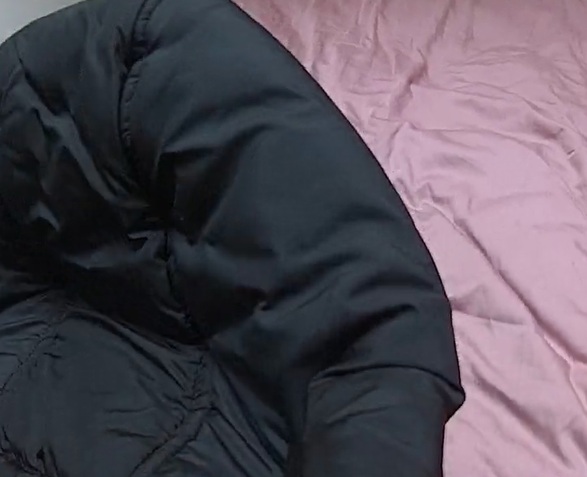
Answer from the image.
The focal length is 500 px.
How far is the point at x=16, y=26 from where the picture was taken? Roughly is fine.
=> The point at x=16, y=26 appears at a camera distance of 1015 mm.
Which of these is closer to the viewer: the point at x=523, y=338 or the point at x=349, y=115?
=> From the camera's viewpoint, the closer of the point at x=523, y=338 and the point at x=349, y=115 is the point at x=523, y=338.
Depth-wise, which is further back, the point at x=374, y=112 or the point at x=232, y=116?
=> Measured from the camera, the farther of the point at x=374, y=112 and the point at x=232, y=116 is the point at x=374, y=112.
the depth at the point at x=390, y=80? Roughly is fine.
=> In this image, the depth of the point at x=390, y=80 is roughly 578 mm.
How far is the point at x=502, y=9 from where the picture was taken? Roughly is fine.
=> From the lens, the point at x=502, y=9 is about 655 mm away.
